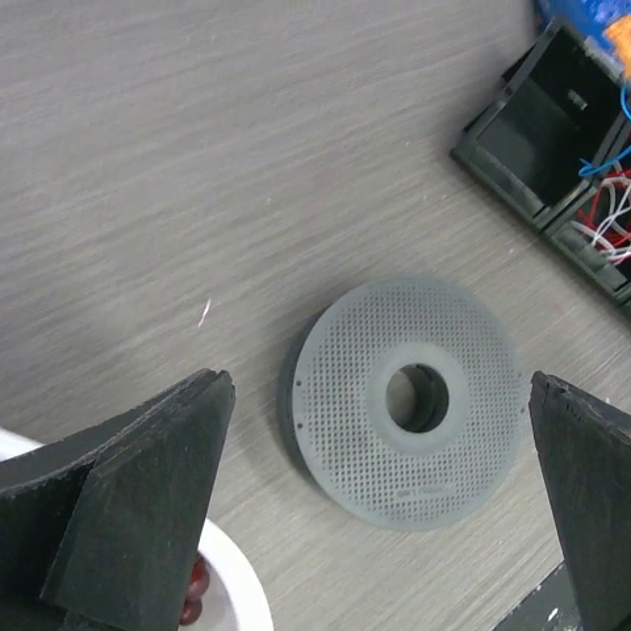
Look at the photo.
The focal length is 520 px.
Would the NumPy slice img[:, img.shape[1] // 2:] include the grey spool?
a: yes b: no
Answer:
a: yes
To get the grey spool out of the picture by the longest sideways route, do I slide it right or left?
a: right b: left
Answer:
b: left
